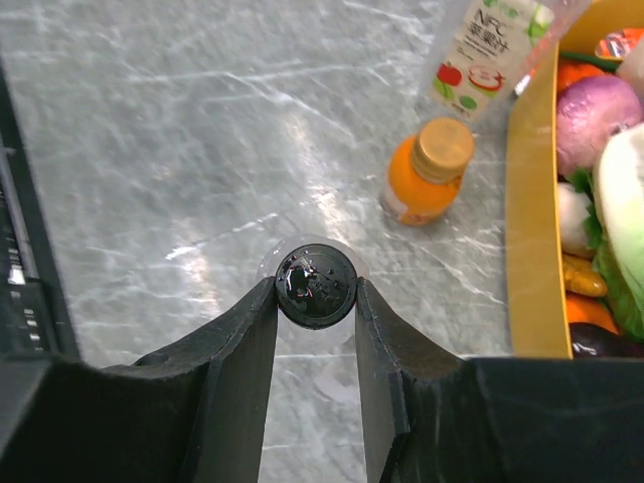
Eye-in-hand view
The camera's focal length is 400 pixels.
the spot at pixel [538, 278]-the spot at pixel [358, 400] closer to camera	The spot at pixel [538, 278]
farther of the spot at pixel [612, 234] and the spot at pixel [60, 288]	The spot at pixel [60, 288]
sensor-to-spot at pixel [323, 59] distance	41.4 cm
